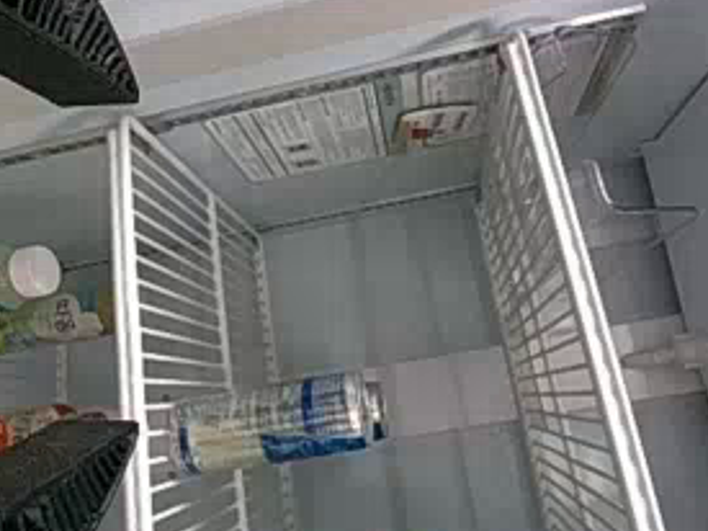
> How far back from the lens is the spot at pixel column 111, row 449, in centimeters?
The depth is 15.7cm.
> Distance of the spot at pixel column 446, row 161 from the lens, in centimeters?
Estimated at 59.2cm.
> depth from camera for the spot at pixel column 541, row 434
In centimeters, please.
I'd say 56.6cm.
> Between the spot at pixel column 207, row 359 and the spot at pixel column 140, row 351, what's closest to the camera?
That's the spot at pixel column 140, row 351.
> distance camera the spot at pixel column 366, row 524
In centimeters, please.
Approximately 63.6cm.
